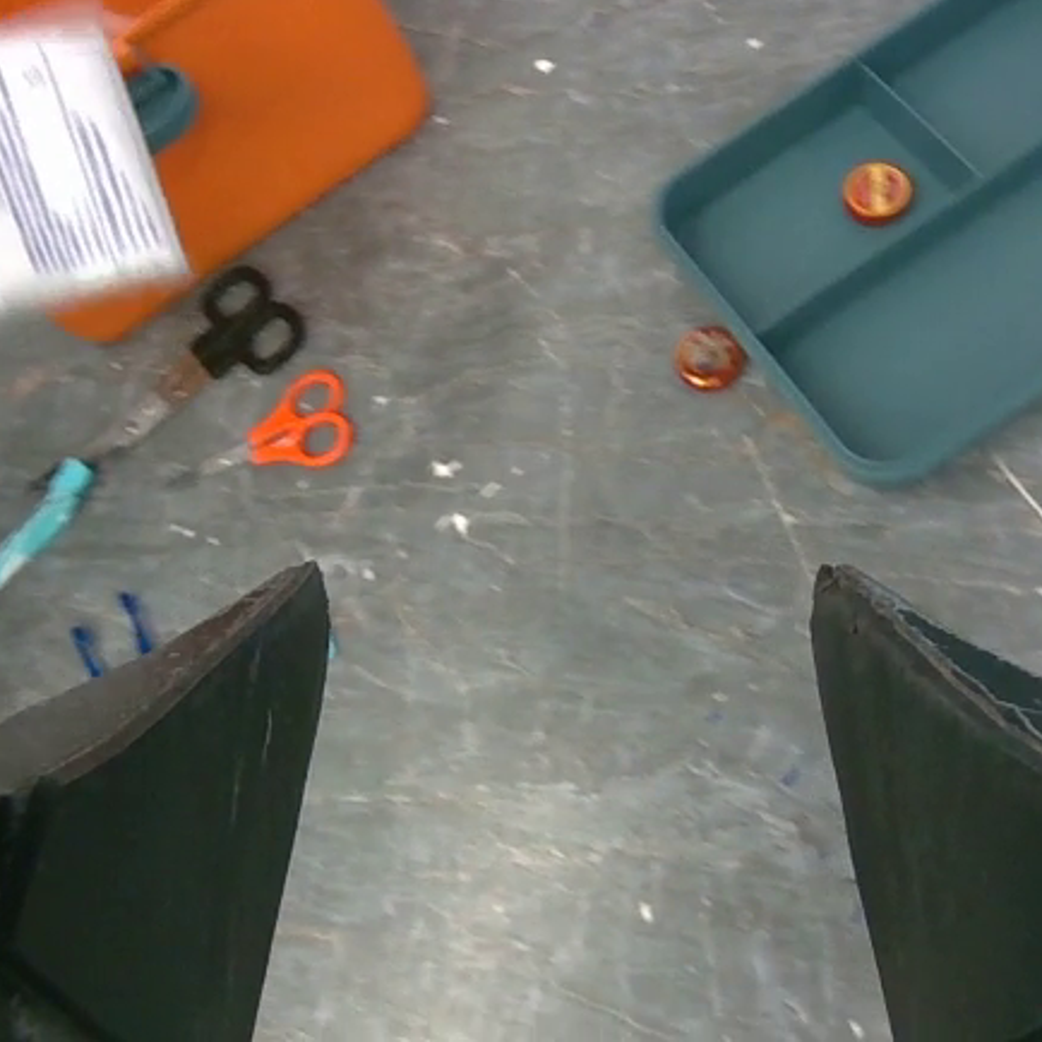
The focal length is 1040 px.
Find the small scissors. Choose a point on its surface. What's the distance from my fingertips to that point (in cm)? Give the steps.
Where the fingertips would meet: at (567, 586), depth ≈ 15.0 cm
Small scissors: at (241, 308), depth ≈ 47.5 cm
Forward = object depth − fingertip depth = 47.5 − 15.0 = 32.5 cm
Right of the fingertips ≈ -15.3 cm
Down from the fingertips ≈ -9.0 cm
Distance = √(forward² + right² + down²) = √(32.5² + (-15.3)² + (-9.0)²) = 37.0 cm
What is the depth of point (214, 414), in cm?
46.3
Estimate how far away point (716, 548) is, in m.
0.38
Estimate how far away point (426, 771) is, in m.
0.38
